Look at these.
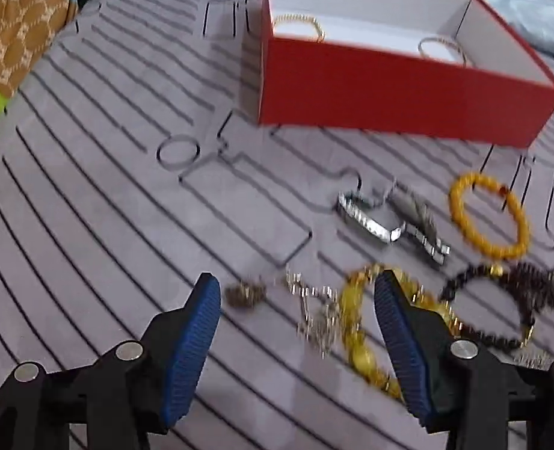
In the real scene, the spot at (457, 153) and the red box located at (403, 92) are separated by sixty-seven millimetres, point to point.
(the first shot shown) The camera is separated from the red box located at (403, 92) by two hundred eight millimetres.
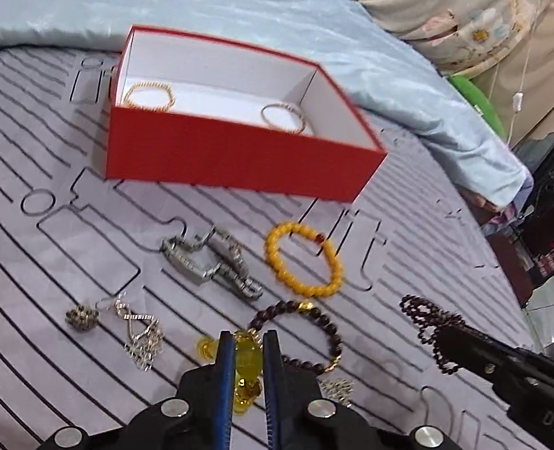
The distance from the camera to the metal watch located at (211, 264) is two hundred thirty-one millimetres.
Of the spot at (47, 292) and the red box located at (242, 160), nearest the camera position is the spot at (47, 292).
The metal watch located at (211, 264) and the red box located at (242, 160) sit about eighty-two millimetres from each other.
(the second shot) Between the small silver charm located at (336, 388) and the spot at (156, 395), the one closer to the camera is the spot at (156, 395).
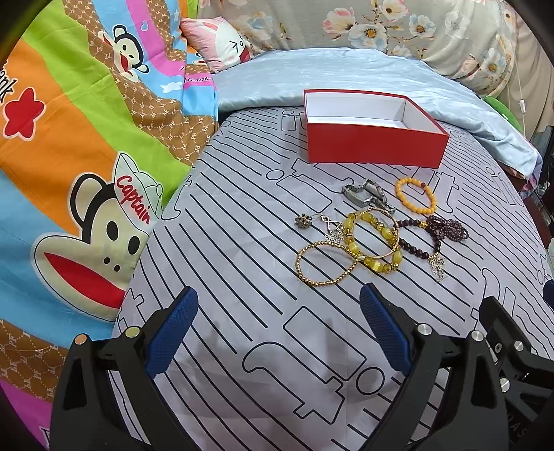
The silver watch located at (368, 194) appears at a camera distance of two hundred fifty-seven millimetres.
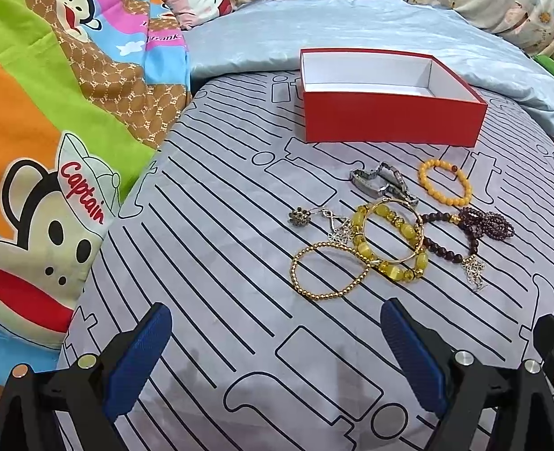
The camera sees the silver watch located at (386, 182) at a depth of two hundred sixty-one millimetres.
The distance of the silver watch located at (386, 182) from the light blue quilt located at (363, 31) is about five hundred fifteen millimetres.
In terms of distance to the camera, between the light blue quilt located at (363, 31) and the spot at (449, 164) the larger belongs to the light blue quilt located at (363, 31).
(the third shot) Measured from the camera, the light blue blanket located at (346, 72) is five hundred sixty millimetres away.
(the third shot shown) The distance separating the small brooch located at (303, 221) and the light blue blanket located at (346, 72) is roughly six hundred forty-four millimetres.
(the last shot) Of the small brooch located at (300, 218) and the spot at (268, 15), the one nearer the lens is the small brooch located at (300, 218).
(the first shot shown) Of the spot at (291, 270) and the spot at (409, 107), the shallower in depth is the spot at (291, 270).
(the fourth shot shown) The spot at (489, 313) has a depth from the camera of one hundred sixty-four millimetres.
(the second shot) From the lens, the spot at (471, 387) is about two hundred forty-nine millimetres away.
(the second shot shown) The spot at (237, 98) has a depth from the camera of three hundred ninety millimetres.
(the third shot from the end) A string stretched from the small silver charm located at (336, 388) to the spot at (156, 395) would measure one hundred twelve millimetres.
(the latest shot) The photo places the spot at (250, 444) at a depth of one hundred thirty-four millimetres.
